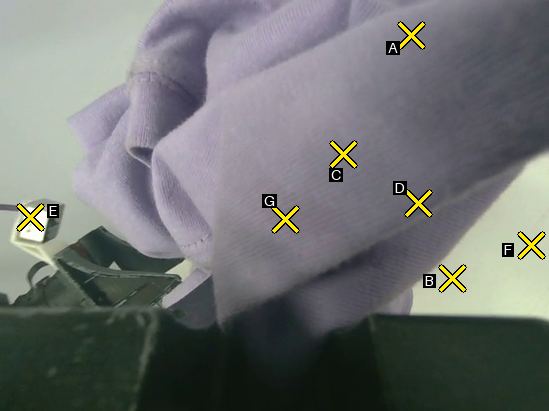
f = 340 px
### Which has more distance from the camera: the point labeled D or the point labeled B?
The point labeled B is further away.

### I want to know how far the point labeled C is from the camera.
About 6.1 centimeters.

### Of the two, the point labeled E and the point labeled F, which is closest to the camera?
That would be the point labeled E.

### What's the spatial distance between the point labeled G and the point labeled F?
About 46.2 centimeters apart.

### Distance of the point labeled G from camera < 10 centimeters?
Yes

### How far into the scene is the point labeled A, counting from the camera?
Around 5.8 centimeters.

